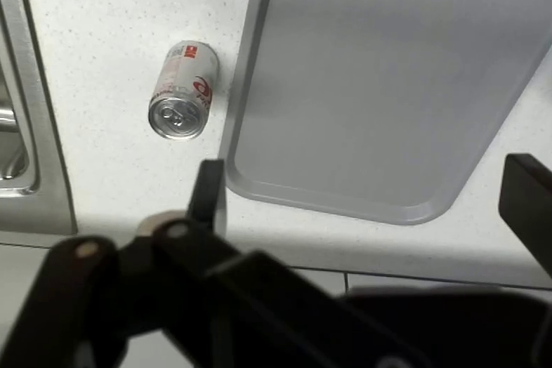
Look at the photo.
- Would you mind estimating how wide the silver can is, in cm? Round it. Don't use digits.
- Five centimetres
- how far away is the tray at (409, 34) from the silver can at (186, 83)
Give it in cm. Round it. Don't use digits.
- Twenty-three centimetres
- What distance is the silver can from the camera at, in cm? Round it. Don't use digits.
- Forty-eight centimetres
